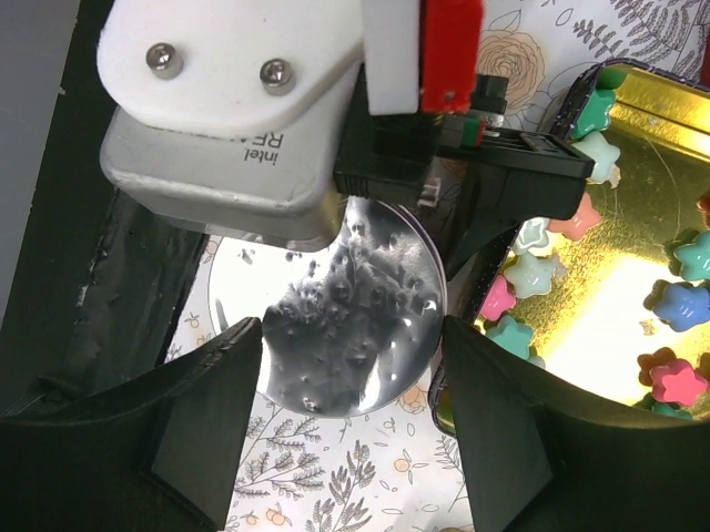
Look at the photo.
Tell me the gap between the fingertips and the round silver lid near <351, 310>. 0.2 in
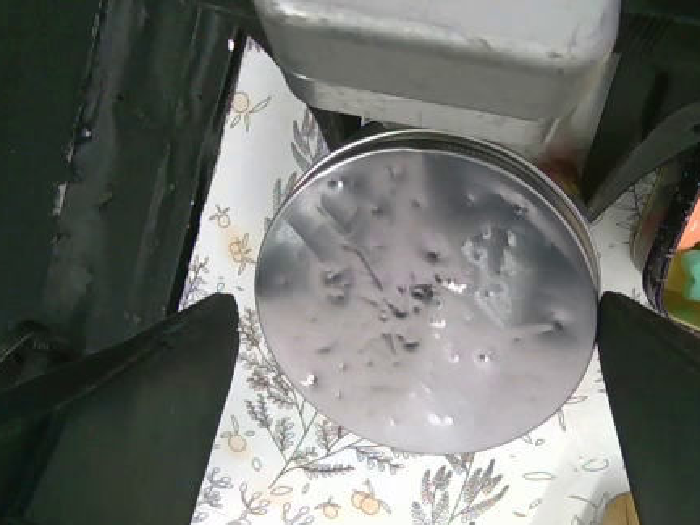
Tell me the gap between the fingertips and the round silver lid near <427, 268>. 0.4 in
